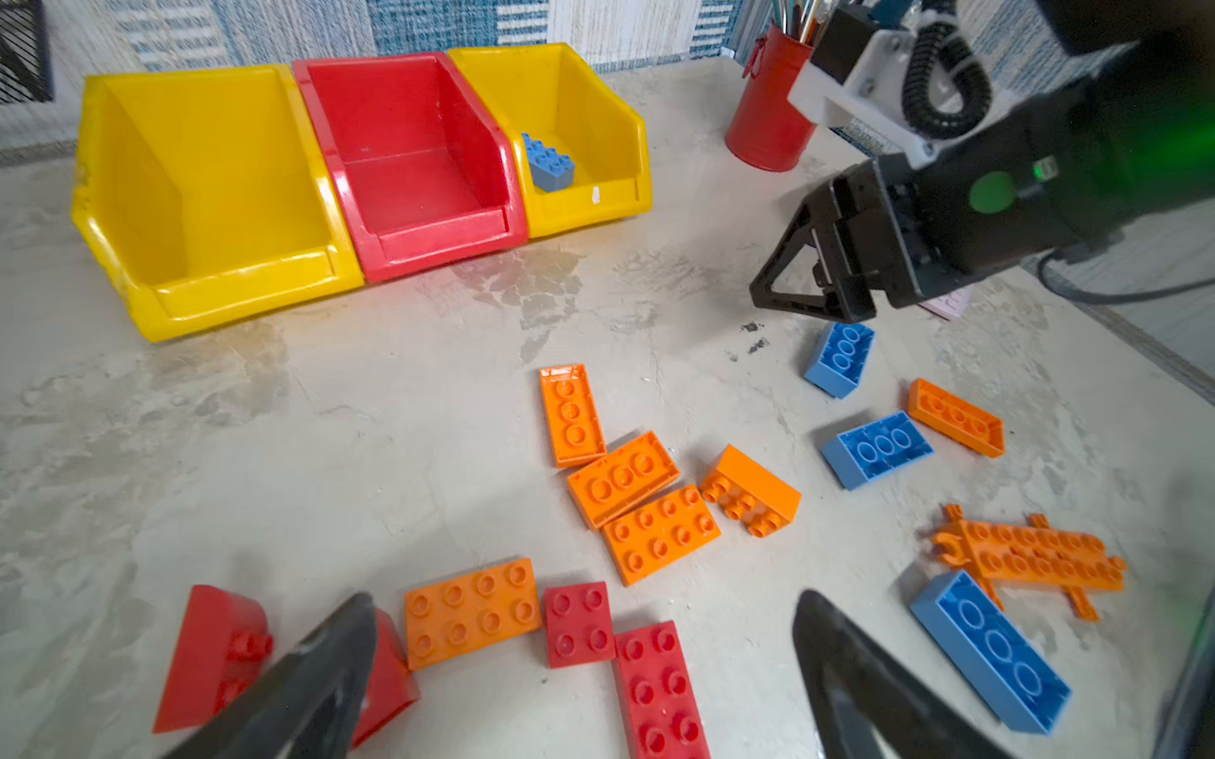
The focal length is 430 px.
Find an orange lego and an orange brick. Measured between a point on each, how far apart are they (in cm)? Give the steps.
Orange lego: pixel (466, 612), depth ≈ 21.0 cm
Orange brick: pixel (614, 483), depth ≈ 25.8 cm
Offset in the image plane ≈ 9.0 cm
Depth offset = 25.8 - 21.0 = 4.8 cm
Straight-line distance = sqrt(offset in the image plane^2 + depth offset^2) = sqrt(9.0^2 + 4.8^2) = 10.2 cm
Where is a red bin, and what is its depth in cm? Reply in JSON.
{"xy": [769, 133], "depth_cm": 46.6}
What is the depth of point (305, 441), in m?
0.253
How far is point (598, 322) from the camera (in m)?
0.335
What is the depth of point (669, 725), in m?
0.190
